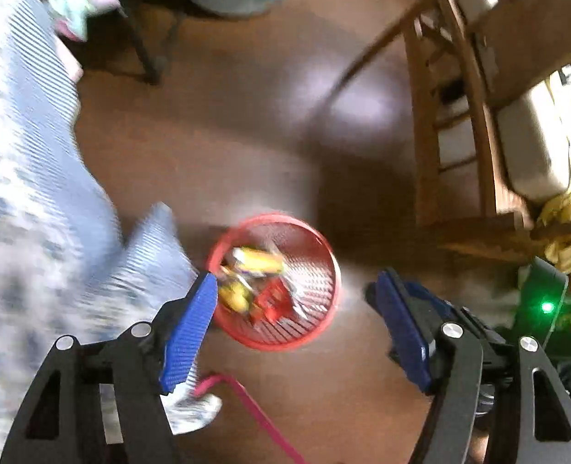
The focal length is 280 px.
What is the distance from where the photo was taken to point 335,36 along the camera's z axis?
0.739m

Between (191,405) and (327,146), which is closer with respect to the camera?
(191,405)

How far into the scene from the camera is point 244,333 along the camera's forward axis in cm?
42.1

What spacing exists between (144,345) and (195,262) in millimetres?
494

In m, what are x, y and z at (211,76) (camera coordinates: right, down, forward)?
(-0.183, -0.367, 0.589)

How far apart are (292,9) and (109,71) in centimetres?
58.8

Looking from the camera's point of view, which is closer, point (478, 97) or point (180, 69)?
point (478, 97)

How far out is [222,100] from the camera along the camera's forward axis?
1.951 feet

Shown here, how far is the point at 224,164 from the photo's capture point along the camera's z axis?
23.02 inches

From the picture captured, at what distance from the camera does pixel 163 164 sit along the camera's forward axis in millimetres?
538

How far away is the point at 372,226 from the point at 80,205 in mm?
630

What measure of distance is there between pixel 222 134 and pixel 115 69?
32.9cm

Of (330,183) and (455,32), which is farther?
(330,183)

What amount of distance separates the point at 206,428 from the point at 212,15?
103.9 cm

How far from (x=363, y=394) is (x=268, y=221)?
0.547 m

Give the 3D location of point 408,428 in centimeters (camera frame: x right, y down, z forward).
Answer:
(37.7, 64.2, 68.3)

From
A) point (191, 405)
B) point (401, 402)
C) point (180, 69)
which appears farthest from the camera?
point (401, 402)

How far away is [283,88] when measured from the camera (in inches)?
25.68

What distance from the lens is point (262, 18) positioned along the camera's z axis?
65.3 centimetres

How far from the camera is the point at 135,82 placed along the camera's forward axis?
0.522m

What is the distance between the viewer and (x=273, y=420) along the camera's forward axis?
55.6cm

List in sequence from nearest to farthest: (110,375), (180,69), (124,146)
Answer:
(110,375)
(124,146)
(180,69)

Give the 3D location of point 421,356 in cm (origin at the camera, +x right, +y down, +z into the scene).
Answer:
(3.7, 3.5, 6.6)
